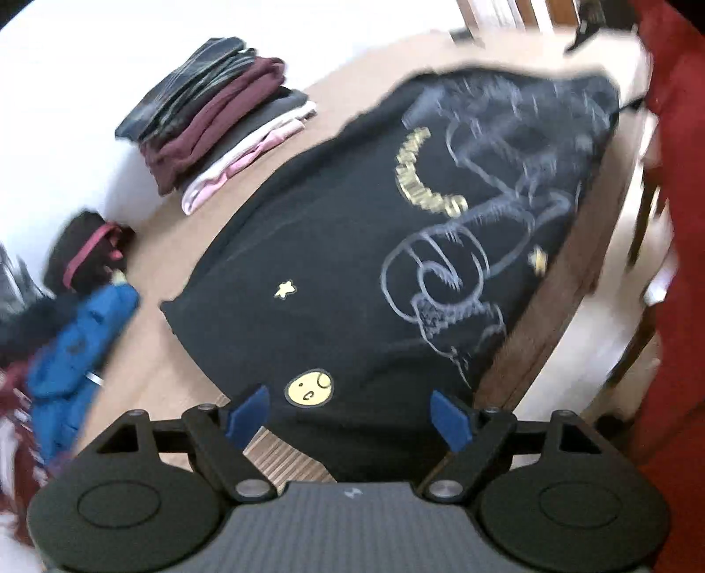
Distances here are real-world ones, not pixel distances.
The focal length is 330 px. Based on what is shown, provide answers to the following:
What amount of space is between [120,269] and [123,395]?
38.7 centimetres

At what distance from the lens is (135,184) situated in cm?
69.2

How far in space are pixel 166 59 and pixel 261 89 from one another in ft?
1.255

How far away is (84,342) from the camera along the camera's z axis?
41.3 centimetres

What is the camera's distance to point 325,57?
838 mm

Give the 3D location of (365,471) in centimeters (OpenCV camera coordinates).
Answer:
(0.6, 8.8, 17.5)

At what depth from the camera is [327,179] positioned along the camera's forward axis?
1.168 feet

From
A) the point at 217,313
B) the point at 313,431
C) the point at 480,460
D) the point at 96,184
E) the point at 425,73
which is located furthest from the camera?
the point at 96,184

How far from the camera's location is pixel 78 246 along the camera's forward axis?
1.810 feet

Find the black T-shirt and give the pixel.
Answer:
(352, 247)

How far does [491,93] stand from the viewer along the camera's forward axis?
1.145ft

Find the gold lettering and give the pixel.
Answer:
[408, 179]

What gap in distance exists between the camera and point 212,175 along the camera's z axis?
0.568 metres

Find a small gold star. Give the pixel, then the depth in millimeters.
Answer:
[284,288], 266 millimeters

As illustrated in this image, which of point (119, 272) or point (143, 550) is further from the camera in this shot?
point (119, 272)

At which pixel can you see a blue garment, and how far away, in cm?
[75,348], 40.7 cm

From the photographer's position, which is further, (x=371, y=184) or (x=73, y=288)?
(x=73, y=288)

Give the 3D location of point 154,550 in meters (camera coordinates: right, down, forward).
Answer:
(-0.033, 0.039, 0.038)

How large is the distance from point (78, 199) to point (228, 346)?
0.773 metres

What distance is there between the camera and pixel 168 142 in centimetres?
50.9

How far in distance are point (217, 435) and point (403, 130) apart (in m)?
0.400
